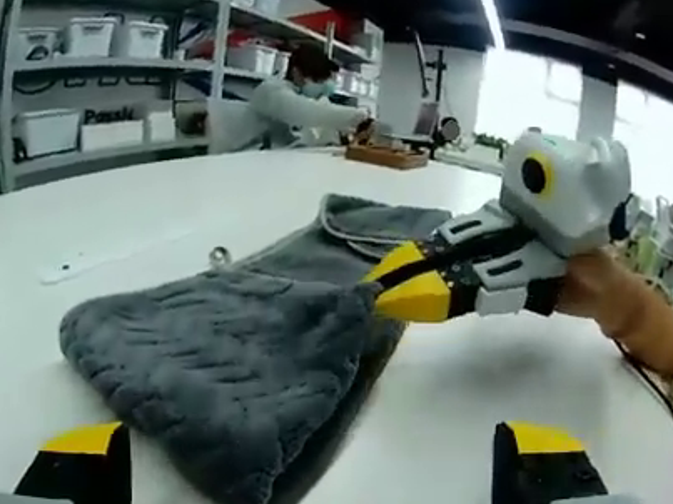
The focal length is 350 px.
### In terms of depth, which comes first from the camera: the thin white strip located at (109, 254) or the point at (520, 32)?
Going with the thin white strip located at (109, 254).

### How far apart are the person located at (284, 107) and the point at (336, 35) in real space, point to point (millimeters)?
Somewhere around 4001 millimeters.

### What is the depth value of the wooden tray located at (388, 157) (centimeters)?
The wooden tray located at (388, 157) sits about 131.1 centimeters away.

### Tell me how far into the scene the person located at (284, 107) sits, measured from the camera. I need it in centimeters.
Depth: 150.7 centimeters.

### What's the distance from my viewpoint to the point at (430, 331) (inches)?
Its depth is about 11.0 inches.

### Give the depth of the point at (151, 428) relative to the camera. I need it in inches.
Looks like 5.2 inches.

